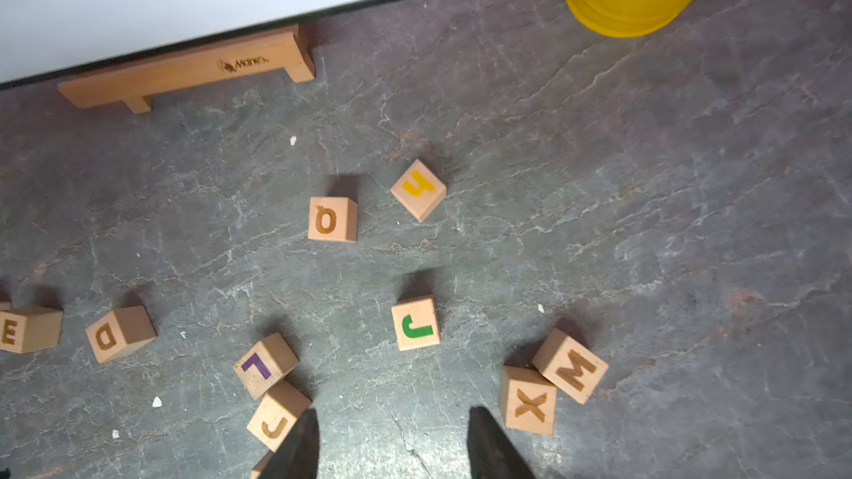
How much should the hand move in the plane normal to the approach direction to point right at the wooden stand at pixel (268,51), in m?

0.087m left, 0.088m up

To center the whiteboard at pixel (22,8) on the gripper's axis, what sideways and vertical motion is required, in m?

0.250m left, 0.112m up

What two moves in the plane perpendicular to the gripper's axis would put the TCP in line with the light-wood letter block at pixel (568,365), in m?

0.114m right, 0.082m down

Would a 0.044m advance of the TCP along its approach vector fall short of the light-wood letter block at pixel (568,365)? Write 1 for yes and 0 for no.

1

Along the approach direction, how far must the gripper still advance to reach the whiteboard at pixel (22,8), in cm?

around 20.6cm

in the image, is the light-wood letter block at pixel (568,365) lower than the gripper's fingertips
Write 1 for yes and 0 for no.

0

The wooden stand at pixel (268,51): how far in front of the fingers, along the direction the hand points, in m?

around 0.206m

